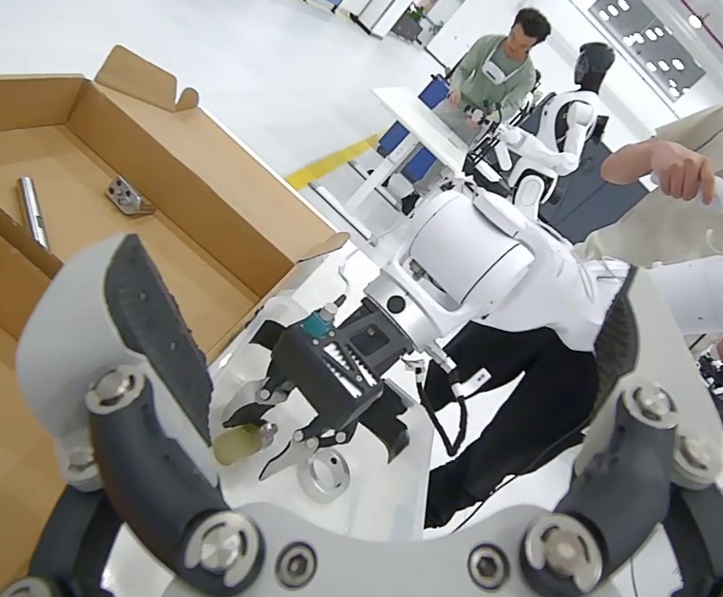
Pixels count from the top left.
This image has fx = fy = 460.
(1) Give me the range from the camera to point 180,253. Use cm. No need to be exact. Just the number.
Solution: 51
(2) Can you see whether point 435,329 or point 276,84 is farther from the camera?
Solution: point 276,84
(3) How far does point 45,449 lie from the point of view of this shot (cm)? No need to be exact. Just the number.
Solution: 31
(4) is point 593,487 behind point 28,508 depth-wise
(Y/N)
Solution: N
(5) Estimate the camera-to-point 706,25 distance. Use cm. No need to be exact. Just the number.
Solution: 514
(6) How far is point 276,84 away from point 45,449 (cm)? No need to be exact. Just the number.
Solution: 304
